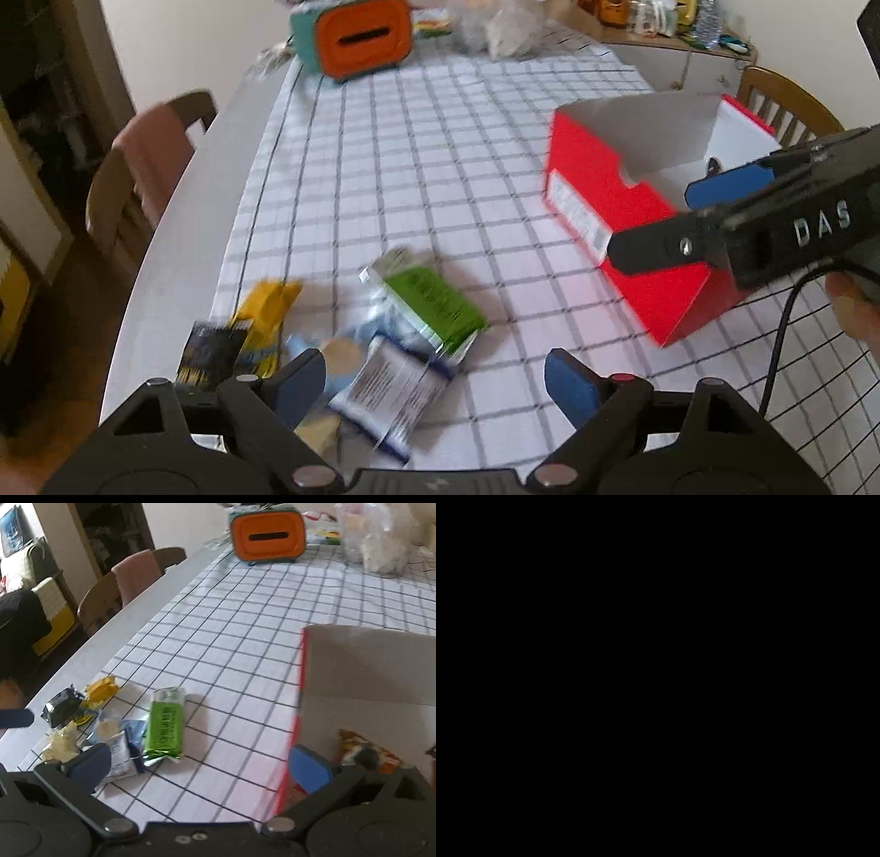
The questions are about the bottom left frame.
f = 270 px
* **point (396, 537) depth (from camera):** 0.477 meters.
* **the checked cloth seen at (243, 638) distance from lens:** 0.468 meters.
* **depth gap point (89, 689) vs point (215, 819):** 0.124 meters.
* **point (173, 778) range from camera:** 0.306 meters.
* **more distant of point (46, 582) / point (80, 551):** Point (80, 551).
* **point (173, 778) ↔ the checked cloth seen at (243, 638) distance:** 0.266 meters.
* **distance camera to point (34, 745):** 0.370 meters.
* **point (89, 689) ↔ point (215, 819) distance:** 0.267 meters.
